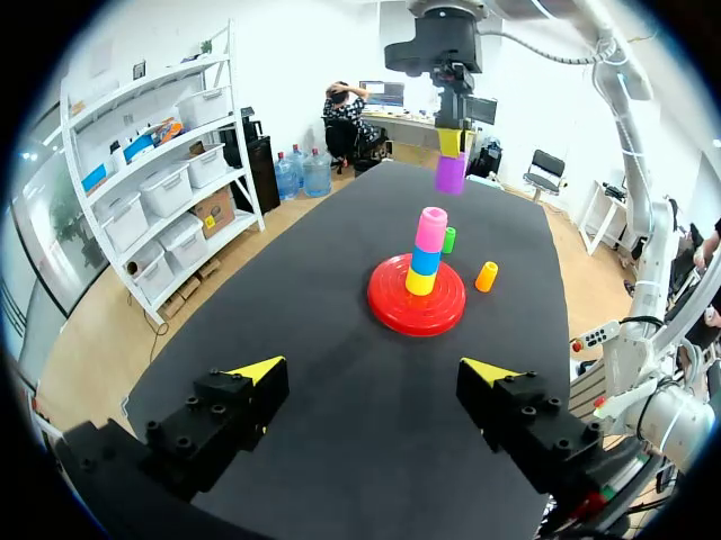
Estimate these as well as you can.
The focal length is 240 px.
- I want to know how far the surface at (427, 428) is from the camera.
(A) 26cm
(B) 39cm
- A
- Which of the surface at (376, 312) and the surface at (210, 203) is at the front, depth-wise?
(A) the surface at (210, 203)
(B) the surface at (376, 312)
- B
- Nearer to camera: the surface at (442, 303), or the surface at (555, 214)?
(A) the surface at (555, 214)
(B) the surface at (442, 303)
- B
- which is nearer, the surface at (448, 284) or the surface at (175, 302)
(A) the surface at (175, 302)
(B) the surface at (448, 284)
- B
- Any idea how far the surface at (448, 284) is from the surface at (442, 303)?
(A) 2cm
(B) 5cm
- B
